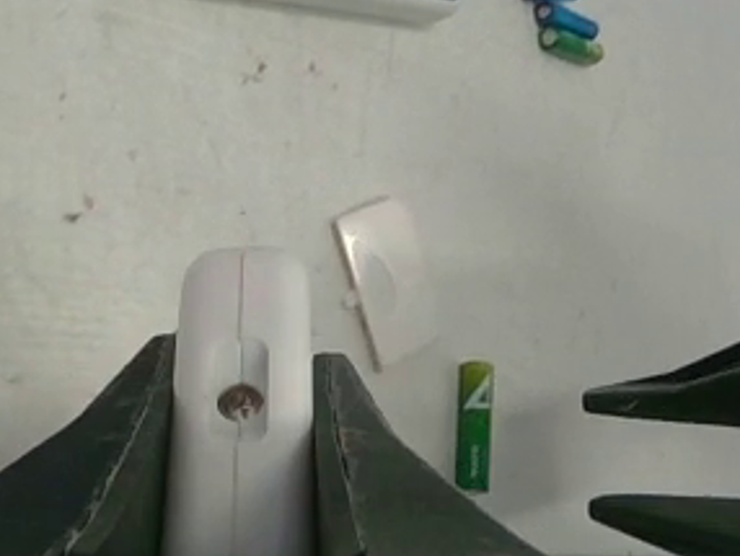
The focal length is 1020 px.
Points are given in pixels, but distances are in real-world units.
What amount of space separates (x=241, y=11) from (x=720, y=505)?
0.206 metres

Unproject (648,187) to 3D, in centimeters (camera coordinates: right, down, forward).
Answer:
(13.5, -4.5, 51.0)

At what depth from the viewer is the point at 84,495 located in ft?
0.280

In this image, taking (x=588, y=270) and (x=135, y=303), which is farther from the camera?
(x=588, y=270)

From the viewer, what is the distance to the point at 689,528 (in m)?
0.302

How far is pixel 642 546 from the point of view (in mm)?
431

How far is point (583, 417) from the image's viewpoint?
0.415m

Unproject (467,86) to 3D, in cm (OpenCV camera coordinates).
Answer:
(3.6, -7.1, 38.2)

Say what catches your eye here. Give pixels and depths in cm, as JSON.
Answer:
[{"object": "remote", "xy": [239, 500], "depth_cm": 8.9}]

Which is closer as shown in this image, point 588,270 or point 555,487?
point 555,487

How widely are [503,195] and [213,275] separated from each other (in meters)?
0.280

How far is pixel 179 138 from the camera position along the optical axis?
0.852 feet

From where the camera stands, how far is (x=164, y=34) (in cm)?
26.1

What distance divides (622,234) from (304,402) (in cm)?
38.2

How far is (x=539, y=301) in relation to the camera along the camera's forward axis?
0.401m

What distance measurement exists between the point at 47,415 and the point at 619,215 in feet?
1.061

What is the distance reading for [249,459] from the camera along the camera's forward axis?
3.91 inches
